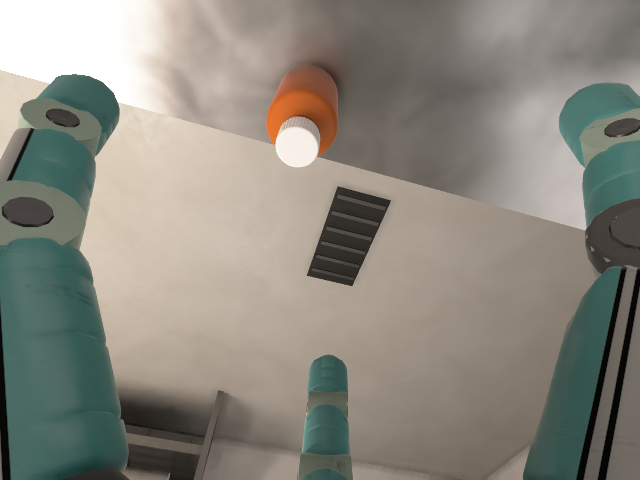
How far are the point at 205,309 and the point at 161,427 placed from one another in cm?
121.1

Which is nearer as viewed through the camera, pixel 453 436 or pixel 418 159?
pixel 418 159

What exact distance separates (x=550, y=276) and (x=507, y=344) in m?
0.440

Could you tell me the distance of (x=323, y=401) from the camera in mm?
158

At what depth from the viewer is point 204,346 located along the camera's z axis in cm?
193.4

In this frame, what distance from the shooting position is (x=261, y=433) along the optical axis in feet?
8.022

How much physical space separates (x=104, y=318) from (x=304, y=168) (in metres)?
1.267

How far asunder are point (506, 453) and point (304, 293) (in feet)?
6.165

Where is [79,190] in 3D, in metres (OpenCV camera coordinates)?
(-0.050, -0.010, 0.080)

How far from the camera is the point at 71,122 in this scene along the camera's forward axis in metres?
0.090

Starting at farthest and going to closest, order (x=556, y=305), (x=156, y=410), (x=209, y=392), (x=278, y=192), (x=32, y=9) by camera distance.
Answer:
(x=156, y=410) → (x=209, y=392) → (x=556, y=305) → (x=278, y=192) → (x=32, y=9)

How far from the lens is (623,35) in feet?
0.830

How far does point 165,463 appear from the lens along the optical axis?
80.06 inches

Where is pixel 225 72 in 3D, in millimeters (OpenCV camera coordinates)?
(-68, -121, 277)

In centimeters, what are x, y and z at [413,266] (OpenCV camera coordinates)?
(38.1, 10.8, 156.4)

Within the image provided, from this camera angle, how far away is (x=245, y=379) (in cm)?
209.3

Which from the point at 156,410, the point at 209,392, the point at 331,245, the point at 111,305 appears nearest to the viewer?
the point at 331,245

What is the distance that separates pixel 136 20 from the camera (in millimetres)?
259

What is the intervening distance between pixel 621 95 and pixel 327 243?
55.06 inches

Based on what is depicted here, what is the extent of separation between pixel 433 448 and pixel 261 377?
1269 mm

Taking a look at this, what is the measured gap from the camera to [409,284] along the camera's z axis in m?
1.624

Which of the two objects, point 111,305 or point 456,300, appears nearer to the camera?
point 456,300

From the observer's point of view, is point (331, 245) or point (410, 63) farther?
point (331, 245)
